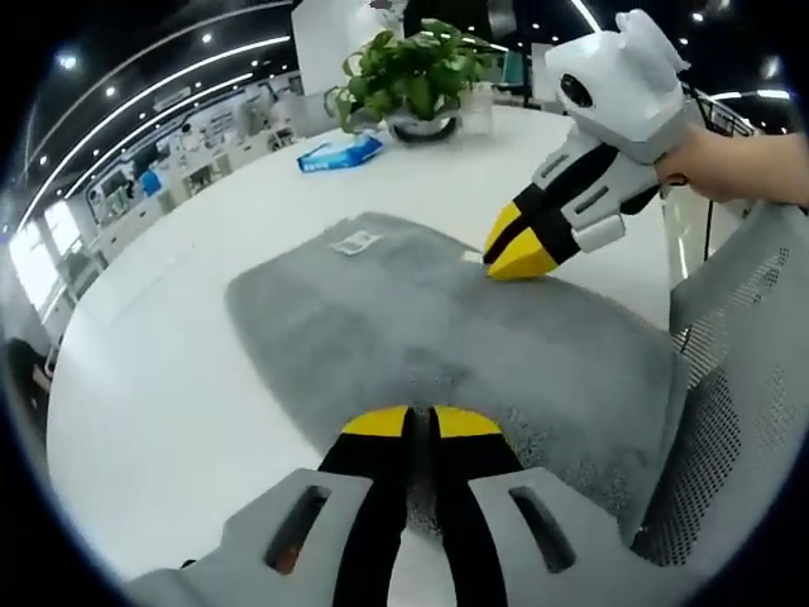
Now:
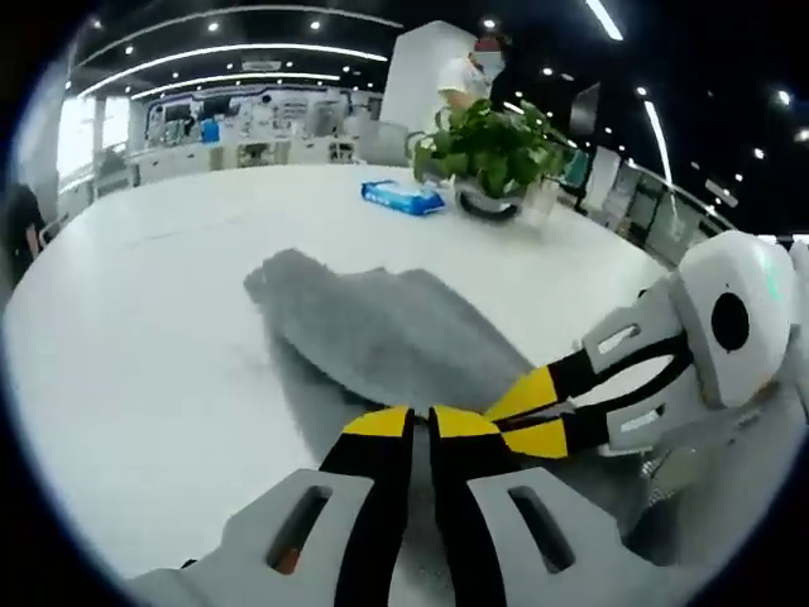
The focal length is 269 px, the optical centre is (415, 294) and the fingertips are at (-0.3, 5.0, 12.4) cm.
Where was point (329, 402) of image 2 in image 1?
[317, 388]
